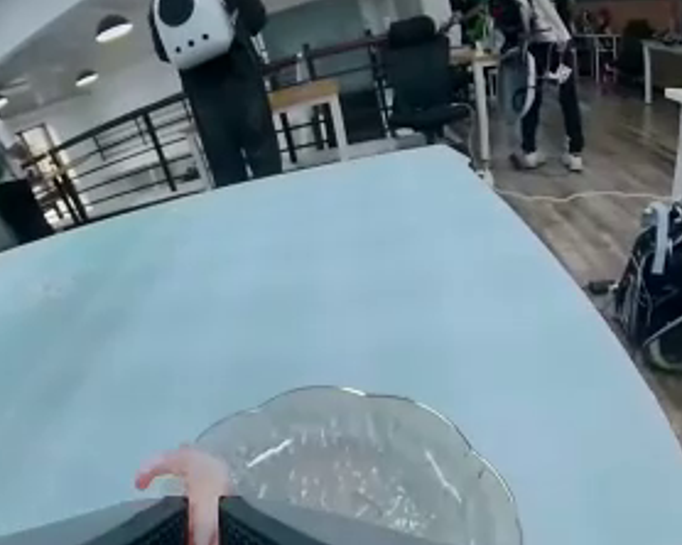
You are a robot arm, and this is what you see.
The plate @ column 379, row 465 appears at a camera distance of 169 mm.
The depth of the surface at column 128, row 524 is 68 mm.
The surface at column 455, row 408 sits 207 mm from the camera.
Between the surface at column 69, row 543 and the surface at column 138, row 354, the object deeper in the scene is the surface at column 138, row 354.
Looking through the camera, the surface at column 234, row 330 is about 295 mm away.
